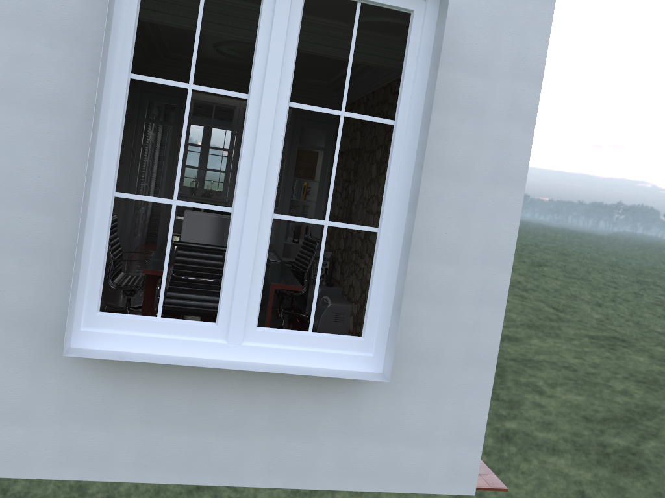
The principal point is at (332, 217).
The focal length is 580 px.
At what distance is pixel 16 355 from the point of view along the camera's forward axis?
2.71 meters

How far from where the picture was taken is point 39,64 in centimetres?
264

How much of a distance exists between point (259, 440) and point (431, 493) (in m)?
1.02

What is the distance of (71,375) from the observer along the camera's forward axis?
9.07ft

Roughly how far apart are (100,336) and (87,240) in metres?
0.45

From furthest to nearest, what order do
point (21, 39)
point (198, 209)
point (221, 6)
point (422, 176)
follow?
1. point (198, 209)
2. point (221, 6)
3. point (422, 176)
4. point (21, 39)

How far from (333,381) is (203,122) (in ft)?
20.3

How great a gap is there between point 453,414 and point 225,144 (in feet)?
20.4

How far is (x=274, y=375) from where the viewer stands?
2963 mm

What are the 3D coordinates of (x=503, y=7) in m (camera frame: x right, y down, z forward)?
(0.91, -1.12, 3.06)

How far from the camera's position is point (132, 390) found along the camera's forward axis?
283 cm

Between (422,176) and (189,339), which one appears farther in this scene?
(422,176)

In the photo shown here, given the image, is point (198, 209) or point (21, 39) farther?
point (198, 209)

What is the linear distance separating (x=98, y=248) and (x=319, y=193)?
5.96m

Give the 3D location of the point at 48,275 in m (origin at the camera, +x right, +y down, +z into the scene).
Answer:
(-1.34, 0.28, 2.71)

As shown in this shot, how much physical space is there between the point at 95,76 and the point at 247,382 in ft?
5.47

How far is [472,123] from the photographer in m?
3.08

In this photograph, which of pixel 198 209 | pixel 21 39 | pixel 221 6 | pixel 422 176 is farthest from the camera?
pixel 198 209

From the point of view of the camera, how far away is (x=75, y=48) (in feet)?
8.73

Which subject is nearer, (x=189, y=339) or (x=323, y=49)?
(x=189, y=339)

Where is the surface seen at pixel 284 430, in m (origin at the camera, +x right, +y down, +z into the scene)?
(-0.25, 1.12, 2.99)

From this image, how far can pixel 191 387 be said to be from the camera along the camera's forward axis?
288 centimetres

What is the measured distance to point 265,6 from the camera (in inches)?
106
